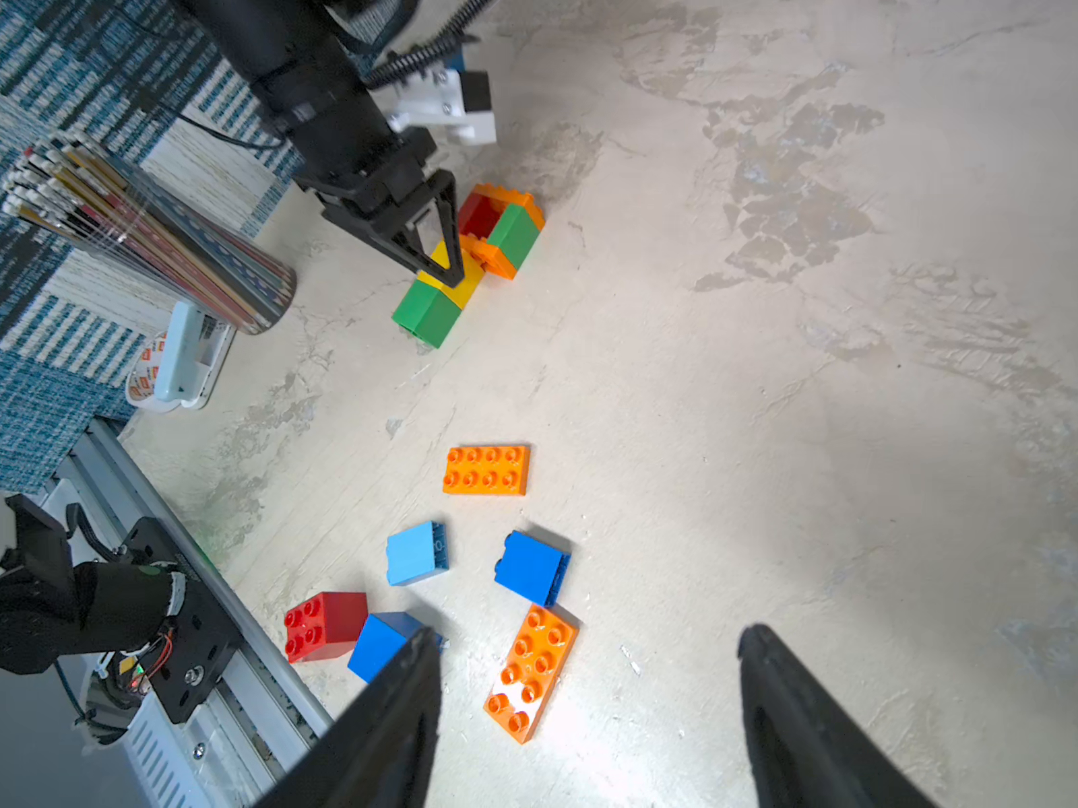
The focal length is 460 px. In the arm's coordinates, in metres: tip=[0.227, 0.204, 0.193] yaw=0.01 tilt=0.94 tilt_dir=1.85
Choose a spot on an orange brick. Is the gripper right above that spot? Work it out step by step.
Orange brick: at (546, 637)
Spot straight below the gripper: (705, 640)
Error right in the image ≈ -0.092 m
Error up in the image ≈ 0.000 m
Image right, in the arm's axes = (cos(yaw), sin(yaw)) = (cos(0.01), sin(0.01)) = (1.000, 0.010)
Image up, in the arm's axes = (-sin(yaw), cos(yaw)) = (-0.010, 1.000)
Move = error right × image right + error up × image up = -0.092 × (1.000, 0.010) + 0.000 × (-0.010, 1.000) = (-0.092, -0.001) m
New position = tip + move = (0.227, 0.204) + (-0.092, -0.001) = (0.135, 0.203) m
Length of the move = √((-0.092)² + (-0.001)²) = 0.092 m
Lined up (within 0.02 m)? 0.092 ≥ 0.02, so no
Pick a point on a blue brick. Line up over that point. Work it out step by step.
Blue brick: at (532, 565)
Spot straight below the gripper: (705, 640)
Error right in the image ≈ -0.102 m
Error up in the image ≈ 0.038 m
Image right, in the arm's axes = (cos(yaw), sin(yaw)) = (cos(0.01), sin(0.01)) = (1.000, 0.010)
Image up, in the arm's axes = (-sin(yaw), cos(yaw)) = (-0.010, 1.000)
Move = error right × image right + error up × image up = -0.102 × (1.000, 0.010) + 0.038 × (-0.010, 1.000) = (-0.102, 0.037) m
New position = tip + move = (0.227, 0.204) + (-0.102, 0.037) = (0.125, 0.241) m
Length of the move = √((-0.102)² + 0.037²) = 0.109 m
Already lined up (within 0.02 m)? 0.109 ≥ 0.02, so no
